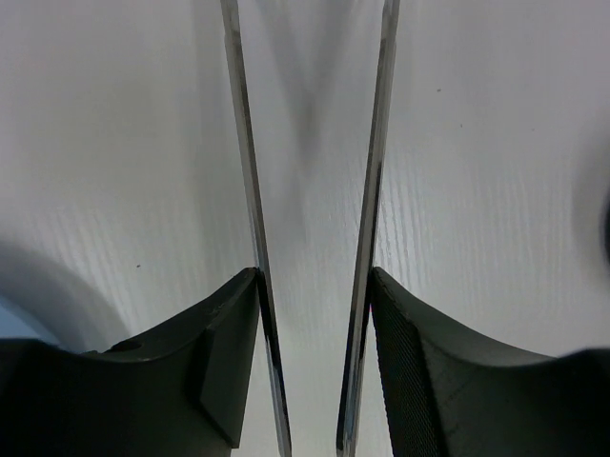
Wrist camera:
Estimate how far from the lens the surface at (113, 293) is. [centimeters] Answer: 19 cm
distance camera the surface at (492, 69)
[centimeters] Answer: 20 cm
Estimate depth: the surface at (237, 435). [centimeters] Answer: 11 cm
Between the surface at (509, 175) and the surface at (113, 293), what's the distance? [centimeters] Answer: 23 cm
